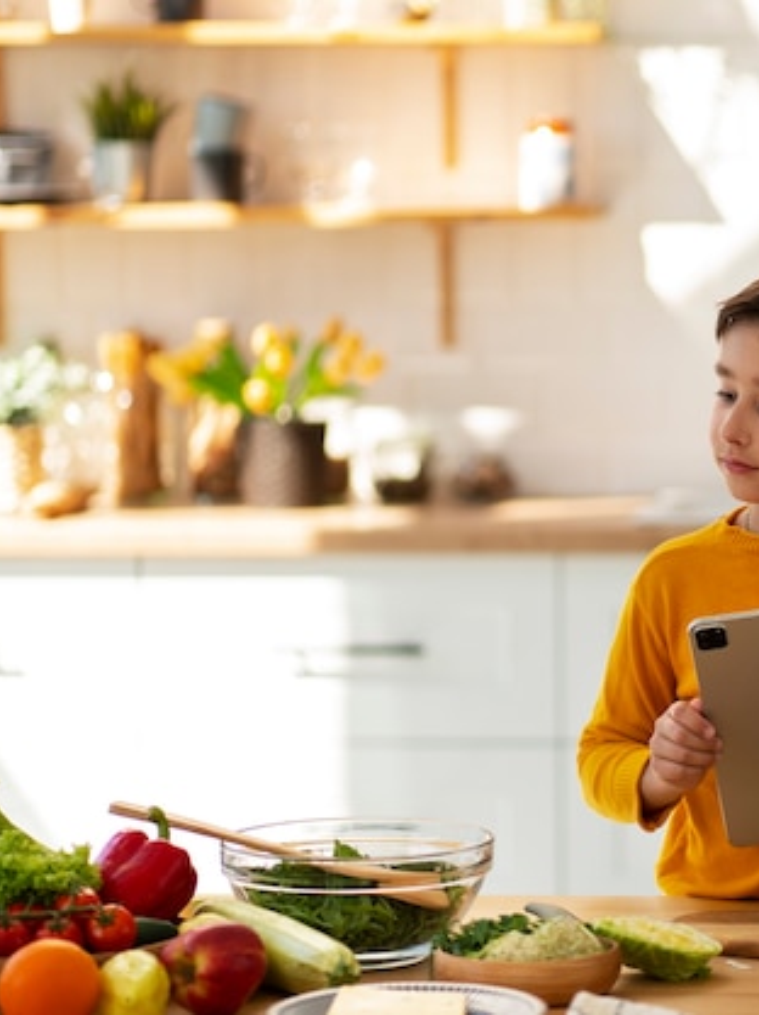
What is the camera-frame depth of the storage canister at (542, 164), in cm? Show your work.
Edges: (546, 119), (544, 209)
Physical span across the view ~ 13.7 cm
Apparent span = sqrt((546 - 544)**2 + (209 - 119)**2) = 90 px
Focal length ~ 3680 px
Distance = focal length * physical span / apparent span = 3680 * 13.7 / 90 = 560.2 cm
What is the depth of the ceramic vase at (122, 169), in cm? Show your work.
Edges: (119, 139), (119, 205)
Physical span across the view ~ 10.1 cm
Apparent span = 205 - 139 = 66 px
Distance = focal length * physical span / apparent span = 3680 * 10.1 / 66 = 563.2 cm
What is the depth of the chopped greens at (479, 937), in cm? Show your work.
Edges: (444, 952), (526, 913)
Physical span across the view ~ 7.3 cm
Apparent span = sqrt((526 - 444)**2 + (952 - 913)**2) = 91 px
Distance = focal length * physical span / apparent span = 3680 * 7.3 / 91 = 295.2 cm
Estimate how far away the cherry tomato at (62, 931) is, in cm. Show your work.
Edges: (34, 931), (84, 938)
Physical span across the view ~ 4.0 cm
Apparent span = sqrt((84 - 34)**2 + (938 - 931)**2) = 50 px
Distance = focal length * physical span / apparent span = 3680 * 4.0 / 50 = 294.4 cm
